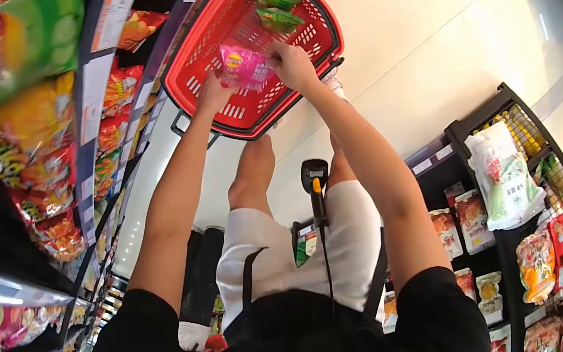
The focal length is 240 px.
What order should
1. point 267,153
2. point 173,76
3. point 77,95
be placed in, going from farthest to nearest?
point 267,153 → point 173,76 → point 77,95

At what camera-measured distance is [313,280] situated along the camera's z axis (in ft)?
1.49

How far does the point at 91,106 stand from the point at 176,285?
0.28 meters

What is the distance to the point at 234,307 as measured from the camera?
0.48m

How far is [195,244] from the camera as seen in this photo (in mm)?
1623

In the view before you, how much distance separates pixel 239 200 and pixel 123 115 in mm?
397

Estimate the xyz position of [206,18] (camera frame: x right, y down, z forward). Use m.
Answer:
(-0.162, -0.368, 0.444)

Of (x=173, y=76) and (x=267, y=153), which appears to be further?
(x=267, y=153)

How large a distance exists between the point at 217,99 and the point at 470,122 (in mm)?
1179

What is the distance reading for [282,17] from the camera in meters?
0.54

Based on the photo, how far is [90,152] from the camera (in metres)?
0.34

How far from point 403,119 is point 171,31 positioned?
964 mm

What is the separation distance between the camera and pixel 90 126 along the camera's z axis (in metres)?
0.28

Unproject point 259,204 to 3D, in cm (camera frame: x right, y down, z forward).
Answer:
(-6.1, 7.8, 65.4)

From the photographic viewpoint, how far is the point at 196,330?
113.5 cm

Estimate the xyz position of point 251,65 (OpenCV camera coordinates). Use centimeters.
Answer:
(-5.8, -23.2, 45.8)

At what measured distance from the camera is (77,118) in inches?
9.48

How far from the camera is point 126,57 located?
1.412 feet

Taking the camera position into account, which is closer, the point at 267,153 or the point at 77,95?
the point at 77,95

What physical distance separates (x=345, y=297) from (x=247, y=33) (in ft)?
2.78

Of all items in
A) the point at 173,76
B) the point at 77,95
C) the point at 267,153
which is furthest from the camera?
the point at 267,153

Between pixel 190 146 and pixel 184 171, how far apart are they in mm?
53
